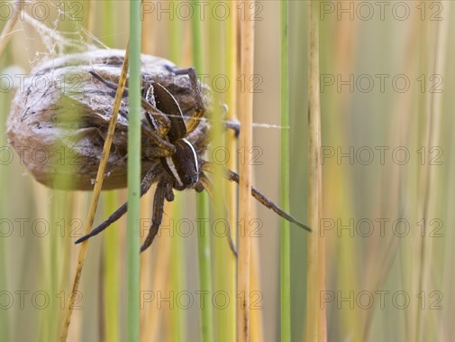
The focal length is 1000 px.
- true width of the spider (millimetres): 42
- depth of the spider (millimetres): 217
